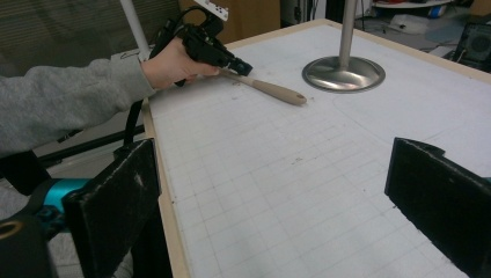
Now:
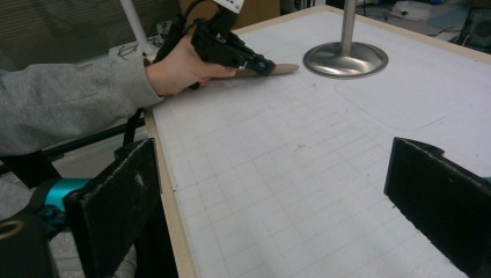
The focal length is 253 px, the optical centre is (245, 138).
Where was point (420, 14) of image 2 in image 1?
[418, 28]
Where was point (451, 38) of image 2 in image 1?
[447, 52]
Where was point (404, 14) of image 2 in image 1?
[402, 27]
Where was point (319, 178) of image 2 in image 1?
[316, 192]
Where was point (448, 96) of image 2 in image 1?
[443, 113]
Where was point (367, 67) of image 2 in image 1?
[365, 82]
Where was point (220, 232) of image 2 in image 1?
[218, 244]
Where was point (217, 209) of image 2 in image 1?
[215, 221]
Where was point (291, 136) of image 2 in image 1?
[289, 149]
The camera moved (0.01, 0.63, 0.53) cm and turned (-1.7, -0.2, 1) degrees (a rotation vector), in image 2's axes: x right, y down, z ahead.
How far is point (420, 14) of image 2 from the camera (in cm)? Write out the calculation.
Same point in image 1: (418, 28)
Lens distortion: small
With the camera's turn undone = (418, 28) rotated by (1.7, 0.2, -1) degrees = (420, 16)
Parallax in y = 16 - 14 = 2 px, too small to triangulate
Depth by eye: about 221.9 cm
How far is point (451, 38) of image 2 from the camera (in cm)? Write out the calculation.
Same point in image 1: (447, 52)
Lens distortion: small
With the camera's turn undone = (447, 52) rotated by (1.7, 0.2, -1) degrees = (449, 40)
Parallax in x = 449 - 451 = -2 px, too small to triangulate
Depth by eye: about 155.5 cm
